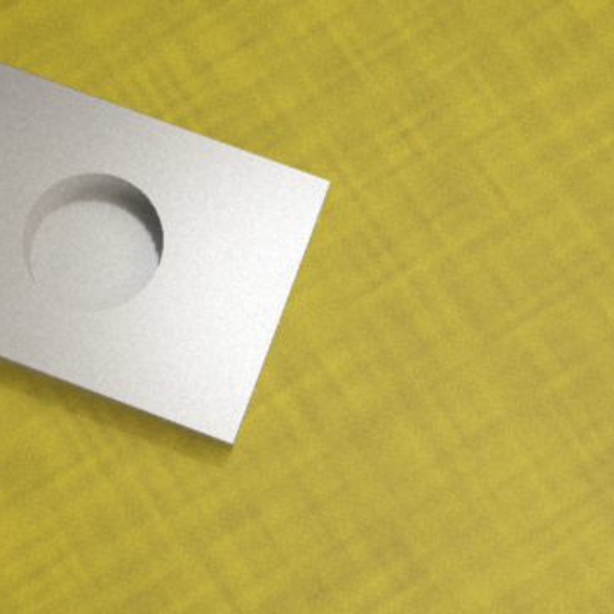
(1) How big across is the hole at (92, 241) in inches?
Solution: 1.5 inches
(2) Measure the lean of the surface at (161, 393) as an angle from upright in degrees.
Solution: 90 degrees
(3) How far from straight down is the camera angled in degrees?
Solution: 12 degrees
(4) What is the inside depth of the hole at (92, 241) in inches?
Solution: 0.7 inches
